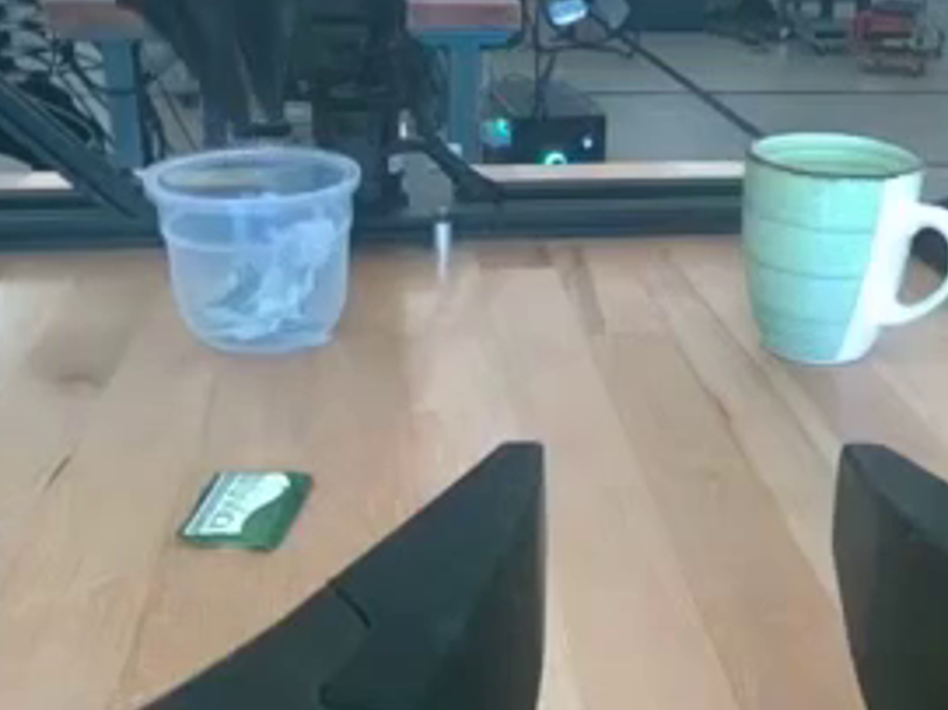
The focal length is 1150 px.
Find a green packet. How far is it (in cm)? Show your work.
Position in the image: (253, 501)
Edges: (190, 512), (295, 512)
Size in pixels = 295 − 190 = 105 px
Actual size ≈ 4.0 cm
Distance = focal length × actual size / size in pixels = 1150 × 4.0 / 105 = 43.8 cm
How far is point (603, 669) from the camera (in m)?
0.367
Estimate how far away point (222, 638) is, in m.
0.374
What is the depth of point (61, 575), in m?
0.405
